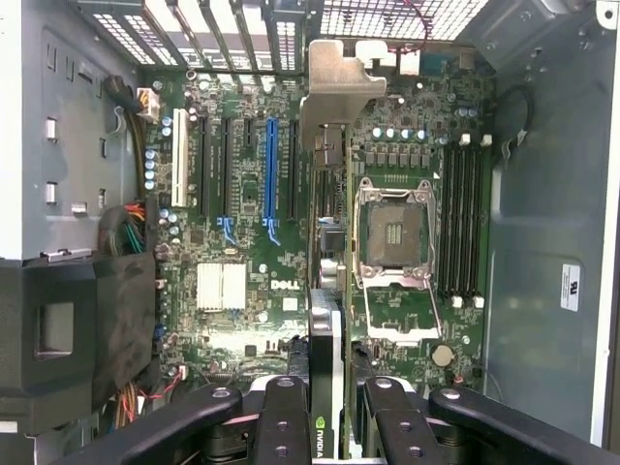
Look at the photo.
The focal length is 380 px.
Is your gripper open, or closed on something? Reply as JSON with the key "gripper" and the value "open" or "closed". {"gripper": "closed"}
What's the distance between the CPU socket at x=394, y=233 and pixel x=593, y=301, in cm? Best guess: 16.4 cm.
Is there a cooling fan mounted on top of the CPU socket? No, it's uncovered.
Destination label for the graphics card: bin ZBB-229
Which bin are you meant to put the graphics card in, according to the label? Bin ZBB-229
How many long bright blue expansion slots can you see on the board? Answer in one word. One
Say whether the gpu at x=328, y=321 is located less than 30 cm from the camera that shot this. yes
